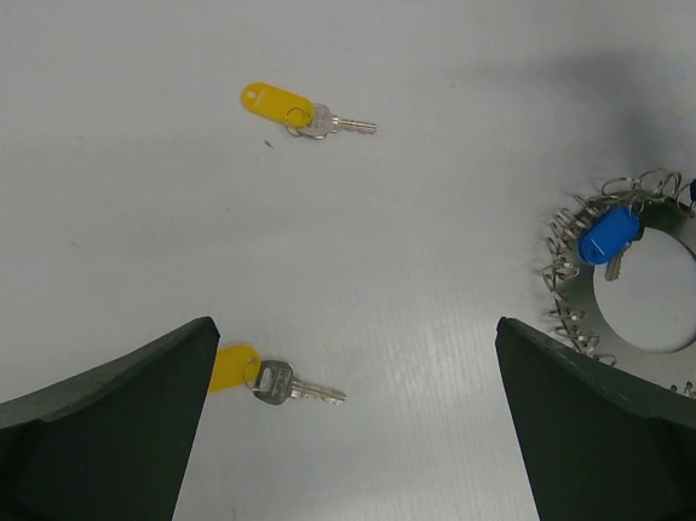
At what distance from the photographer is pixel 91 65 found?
30.8 centimetres

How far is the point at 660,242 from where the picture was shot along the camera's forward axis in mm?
321

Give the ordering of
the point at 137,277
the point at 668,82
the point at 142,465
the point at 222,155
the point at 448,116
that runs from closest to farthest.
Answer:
the point at 142,465 → the point at 137,277 → the point at 222,155 → the point at 448,116 → the point at 668,82

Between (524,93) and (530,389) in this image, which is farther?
(524,93)

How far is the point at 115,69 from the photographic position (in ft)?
1.013

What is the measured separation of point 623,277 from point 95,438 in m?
0.325

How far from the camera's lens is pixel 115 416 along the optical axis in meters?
0.089

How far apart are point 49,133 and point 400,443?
0.929 feet

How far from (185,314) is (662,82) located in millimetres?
377

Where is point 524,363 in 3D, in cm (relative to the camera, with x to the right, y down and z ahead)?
(4.7, 2.7, 12.3)

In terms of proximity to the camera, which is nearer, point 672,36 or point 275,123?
point 275,123

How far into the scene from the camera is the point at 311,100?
0.317 metres

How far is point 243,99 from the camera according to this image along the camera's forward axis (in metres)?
0.312

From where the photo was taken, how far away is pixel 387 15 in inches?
13.34

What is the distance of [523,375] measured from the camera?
0.124 meters

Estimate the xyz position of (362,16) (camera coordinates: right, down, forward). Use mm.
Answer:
(10, -172, 336)

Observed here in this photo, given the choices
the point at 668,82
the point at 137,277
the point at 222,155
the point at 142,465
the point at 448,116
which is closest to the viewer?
the point at 142,465

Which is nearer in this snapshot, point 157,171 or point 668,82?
point 157,171

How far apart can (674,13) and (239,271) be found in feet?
1.268

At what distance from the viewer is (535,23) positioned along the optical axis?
1.150 ft

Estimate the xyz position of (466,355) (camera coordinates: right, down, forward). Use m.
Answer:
(0.073, 0.059, 0.290)

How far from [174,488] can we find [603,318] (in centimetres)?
28.1

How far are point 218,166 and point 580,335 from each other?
25.4 cm
